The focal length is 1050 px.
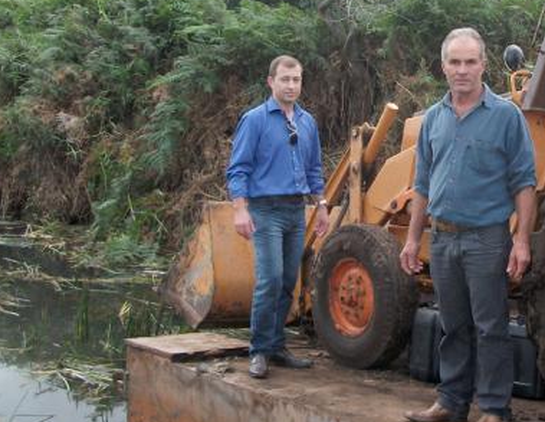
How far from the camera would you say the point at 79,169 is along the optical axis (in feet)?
50.7

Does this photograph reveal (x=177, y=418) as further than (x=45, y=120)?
No

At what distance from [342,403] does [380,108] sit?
8162 millimetres

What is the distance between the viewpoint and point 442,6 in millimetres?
12103

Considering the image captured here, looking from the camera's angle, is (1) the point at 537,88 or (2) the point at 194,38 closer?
(1) the point at 537,88

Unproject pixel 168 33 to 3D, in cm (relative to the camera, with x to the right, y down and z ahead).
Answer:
(-152, -262, 1576)

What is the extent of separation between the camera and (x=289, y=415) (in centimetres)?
500

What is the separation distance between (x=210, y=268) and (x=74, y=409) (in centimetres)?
142

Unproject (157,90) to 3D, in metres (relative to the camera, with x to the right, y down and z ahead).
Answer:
(-1.59, -1.68, 14.80)

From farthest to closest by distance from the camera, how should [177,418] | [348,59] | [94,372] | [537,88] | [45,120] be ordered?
[45,120] > [348,59] > [94,372] > [177,418] > [537,88]

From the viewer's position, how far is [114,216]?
13591 mm

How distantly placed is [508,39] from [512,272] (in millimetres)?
8057

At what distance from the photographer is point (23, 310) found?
9.85m

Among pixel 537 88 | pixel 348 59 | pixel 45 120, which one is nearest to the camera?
pixel 537 88

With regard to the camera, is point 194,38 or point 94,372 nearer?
point 94,372

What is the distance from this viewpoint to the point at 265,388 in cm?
532

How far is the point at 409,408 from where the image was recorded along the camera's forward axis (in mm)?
4835

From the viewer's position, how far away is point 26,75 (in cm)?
1745

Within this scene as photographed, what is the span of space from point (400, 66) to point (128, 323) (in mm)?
5201

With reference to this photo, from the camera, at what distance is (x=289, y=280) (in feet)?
19.2

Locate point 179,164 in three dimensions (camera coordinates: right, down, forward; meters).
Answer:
(-1.21, -0.60, 13.88)

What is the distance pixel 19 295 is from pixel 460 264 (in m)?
6.92

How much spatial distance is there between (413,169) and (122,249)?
6956 mm
